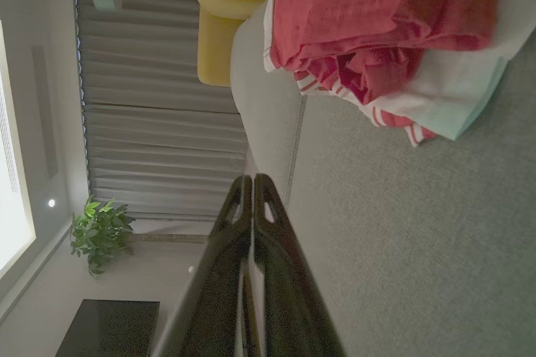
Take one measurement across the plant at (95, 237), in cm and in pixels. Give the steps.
True span ≈ 68.6 cm
Edge pixels: (77, 254), (126, 209)
Span in the image = √((126 − 77)² + (254 − 209)²) = 67 px
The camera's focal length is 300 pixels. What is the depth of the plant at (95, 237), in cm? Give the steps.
Distance = focal length × true span ÷ span in the image = 300 × 68.6 ÷ 67 = 307.2 cm
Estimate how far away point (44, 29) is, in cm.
314.0
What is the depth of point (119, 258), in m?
3.444
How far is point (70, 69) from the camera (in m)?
3.396
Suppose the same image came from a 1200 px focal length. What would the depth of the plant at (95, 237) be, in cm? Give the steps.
Distance = focal length × true span ÷ span in the image = 1200 × 68.6 ÷ 67 = 1228.7 cm
